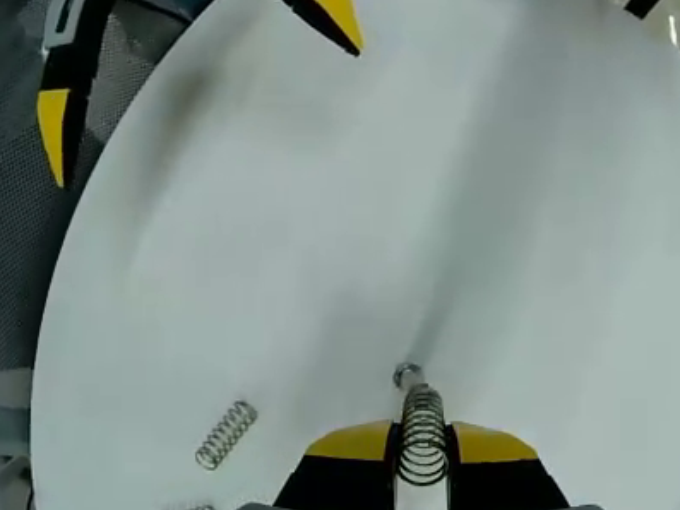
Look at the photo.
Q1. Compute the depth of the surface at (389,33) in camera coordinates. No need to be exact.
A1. 0.24 m

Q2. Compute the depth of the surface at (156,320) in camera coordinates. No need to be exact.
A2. 0.21 m

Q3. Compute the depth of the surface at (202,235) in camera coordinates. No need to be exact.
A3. 0.22 m

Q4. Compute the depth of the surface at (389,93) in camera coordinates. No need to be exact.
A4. 0.23 m

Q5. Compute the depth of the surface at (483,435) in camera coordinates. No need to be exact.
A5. 0.09 m

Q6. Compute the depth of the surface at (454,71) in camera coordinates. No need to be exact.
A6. 0.23 m

